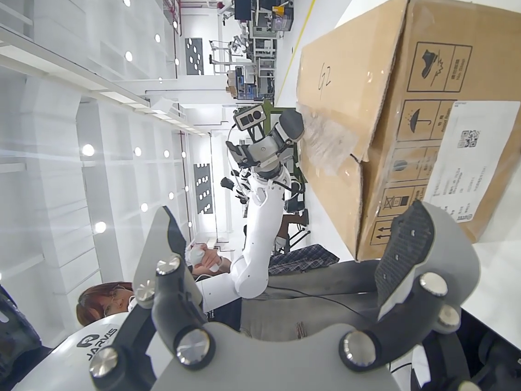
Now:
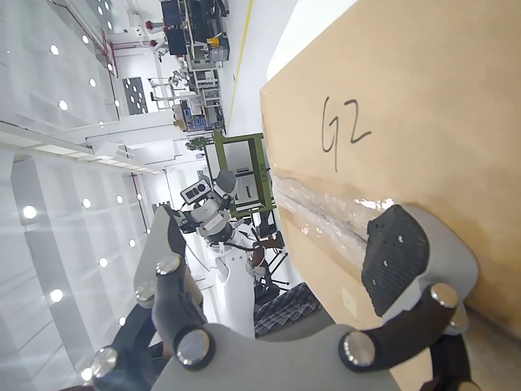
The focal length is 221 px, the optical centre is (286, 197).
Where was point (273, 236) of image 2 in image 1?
[299, 213]
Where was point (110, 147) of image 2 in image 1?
[165, 103]
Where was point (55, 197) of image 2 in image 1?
[113, 139]
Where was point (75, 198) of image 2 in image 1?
[129, 145]
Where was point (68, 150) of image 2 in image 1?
[128, 99]
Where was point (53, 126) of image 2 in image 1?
[118, 75]
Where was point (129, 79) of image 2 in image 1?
[191, 39]
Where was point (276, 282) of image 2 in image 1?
hidden
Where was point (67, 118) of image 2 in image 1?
[131, 69]
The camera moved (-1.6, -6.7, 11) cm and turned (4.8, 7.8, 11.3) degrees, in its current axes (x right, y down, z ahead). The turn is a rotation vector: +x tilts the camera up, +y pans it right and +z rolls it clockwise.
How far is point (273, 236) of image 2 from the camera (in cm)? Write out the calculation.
Same point in image 1: (299, 213)
Lens distortion: small
Corrected for the turn = (299, 213) rotated by (-4.8, -7.8, -11.3) degrees = (274, 232)
Parallax in y = 232 − 236 = -4 px, too small to triangulate
Depth by eye ≈ 378.5 cm
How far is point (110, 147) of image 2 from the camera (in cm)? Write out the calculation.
Same point in image 1: (165, 103)
Lens distortion: small
Corrected for the turn = (165, 103) rotated by (-4.8, -7.8, -11.3) degrees = (111, 146)
Parallax in x = 111 − 110 = 1 px, too small to triangulate
Depth by eye ≈ 516.1 cm
